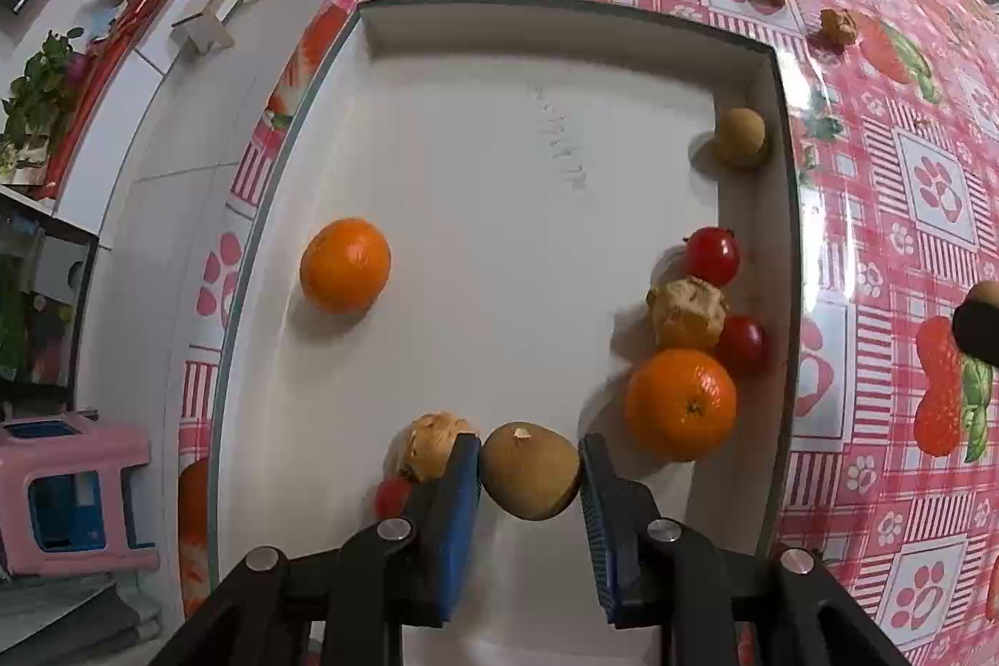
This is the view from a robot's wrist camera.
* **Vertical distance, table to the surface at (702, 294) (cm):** 2.8
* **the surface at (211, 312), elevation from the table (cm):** 3.3
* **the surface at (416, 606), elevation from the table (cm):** 10.3
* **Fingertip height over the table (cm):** 3.7
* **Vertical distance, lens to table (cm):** 17.1
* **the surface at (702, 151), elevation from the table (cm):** 0.0
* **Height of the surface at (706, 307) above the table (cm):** 3.0
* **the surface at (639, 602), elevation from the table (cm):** 9.9
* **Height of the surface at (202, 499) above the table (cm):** 3.2
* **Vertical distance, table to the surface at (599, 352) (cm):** 0.0
